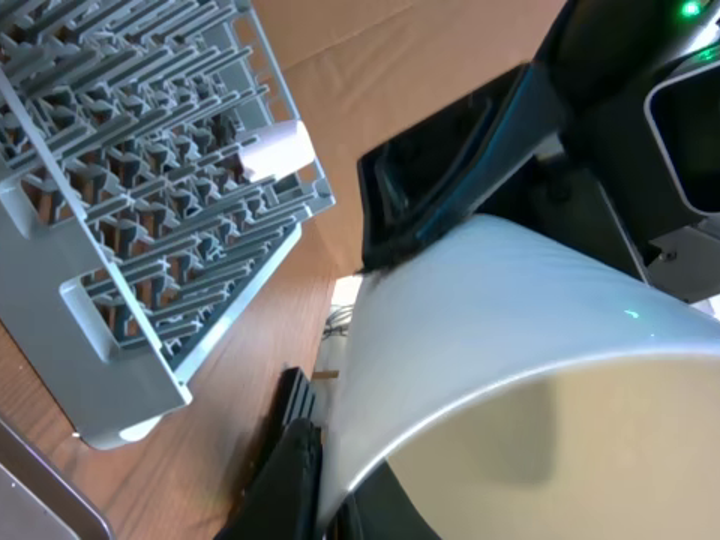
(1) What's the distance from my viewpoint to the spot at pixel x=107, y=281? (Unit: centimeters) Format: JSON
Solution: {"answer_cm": 29.8}
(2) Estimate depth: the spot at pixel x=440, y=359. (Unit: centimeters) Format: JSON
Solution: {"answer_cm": 6.9}
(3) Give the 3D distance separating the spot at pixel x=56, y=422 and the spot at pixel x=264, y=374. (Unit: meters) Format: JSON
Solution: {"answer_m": 0.302}
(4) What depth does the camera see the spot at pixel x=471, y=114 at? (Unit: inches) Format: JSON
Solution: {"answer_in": 5.5}
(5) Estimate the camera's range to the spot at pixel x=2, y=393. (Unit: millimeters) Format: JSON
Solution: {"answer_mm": 297}
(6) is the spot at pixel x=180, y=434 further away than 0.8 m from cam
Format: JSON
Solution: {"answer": false}
